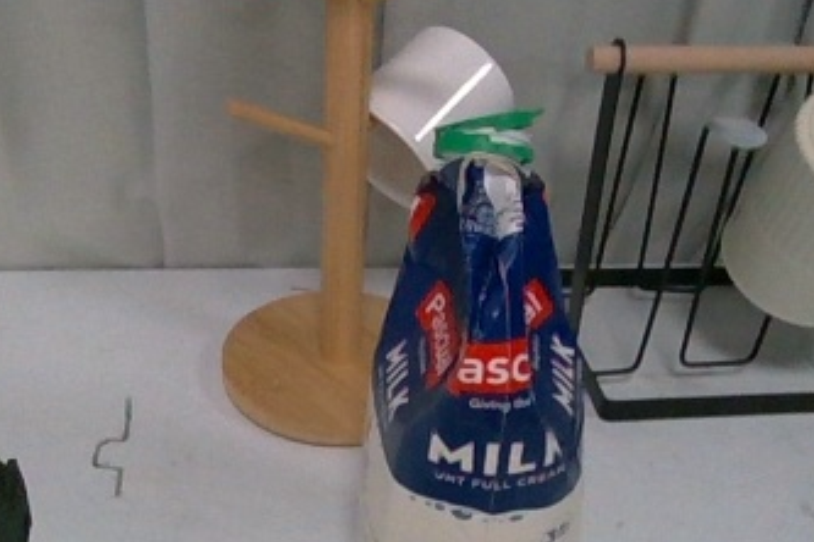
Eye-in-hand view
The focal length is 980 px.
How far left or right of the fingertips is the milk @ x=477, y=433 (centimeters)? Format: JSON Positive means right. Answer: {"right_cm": 3.6}
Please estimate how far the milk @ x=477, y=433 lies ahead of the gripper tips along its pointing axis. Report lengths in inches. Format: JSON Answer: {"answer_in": 5.5}
